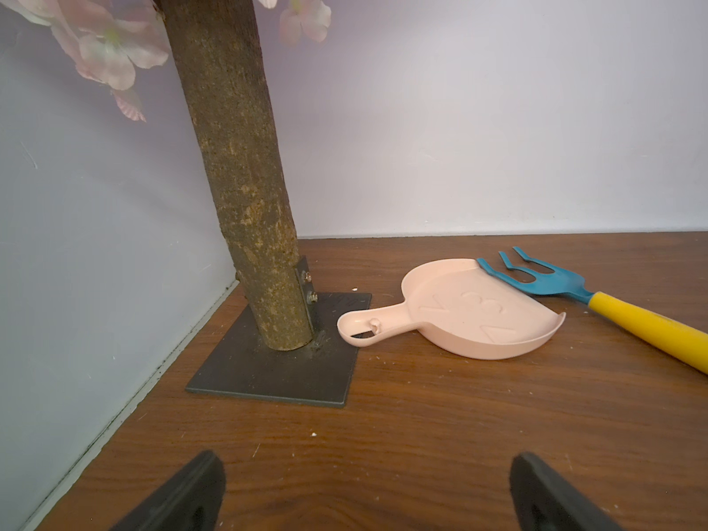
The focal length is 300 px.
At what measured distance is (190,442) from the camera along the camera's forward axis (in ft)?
0.721

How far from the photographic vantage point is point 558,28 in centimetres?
36.3

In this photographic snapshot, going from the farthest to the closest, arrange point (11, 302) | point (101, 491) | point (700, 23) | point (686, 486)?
1. point (700, 23)
2. point (11, 302)
3. point (101, 491)
4. point (686, 486)

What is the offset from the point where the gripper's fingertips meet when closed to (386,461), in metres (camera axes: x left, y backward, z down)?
(-0.019, -0.099, 0.065)

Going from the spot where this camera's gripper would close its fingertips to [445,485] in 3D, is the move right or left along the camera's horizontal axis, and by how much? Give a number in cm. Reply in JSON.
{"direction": "right", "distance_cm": 5.4}

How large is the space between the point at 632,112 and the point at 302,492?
538 millimetres

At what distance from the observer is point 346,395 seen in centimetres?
23.6

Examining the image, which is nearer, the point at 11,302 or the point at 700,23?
the point at 11,302

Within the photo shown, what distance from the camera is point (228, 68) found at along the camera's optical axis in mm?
200

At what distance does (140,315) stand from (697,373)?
1.633 feet

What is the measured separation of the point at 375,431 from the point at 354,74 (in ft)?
1.363

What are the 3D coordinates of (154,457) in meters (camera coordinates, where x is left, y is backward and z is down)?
(0.147, -0.215, 0.132)

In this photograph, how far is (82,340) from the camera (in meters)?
0.260

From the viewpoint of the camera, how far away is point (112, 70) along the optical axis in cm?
19.8

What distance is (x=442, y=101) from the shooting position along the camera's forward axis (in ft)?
1.376

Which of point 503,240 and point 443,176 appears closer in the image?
point 503,240

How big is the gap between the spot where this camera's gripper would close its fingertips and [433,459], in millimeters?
125

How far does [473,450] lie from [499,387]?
0.057 metres

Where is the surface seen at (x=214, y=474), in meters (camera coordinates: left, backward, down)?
(0.040, -0.084, 0.057)

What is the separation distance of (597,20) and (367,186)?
1.061 ft

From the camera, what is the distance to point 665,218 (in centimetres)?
42.2

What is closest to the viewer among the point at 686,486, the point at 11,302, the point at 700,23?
the point at 686,486

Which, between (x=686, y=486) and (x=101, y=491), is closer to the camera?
(x=686, y=486)

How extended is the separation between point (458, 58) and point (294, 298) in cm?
35.4

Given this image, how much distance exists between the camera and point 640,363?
231 millimetres

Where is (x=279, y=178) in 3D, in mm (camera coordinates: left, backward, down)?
(58, -241, -63)

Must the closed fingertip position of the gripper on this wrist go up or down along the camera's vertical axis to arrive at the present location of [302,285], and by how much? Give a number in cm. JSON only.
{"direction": "up", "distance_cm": 3.9}
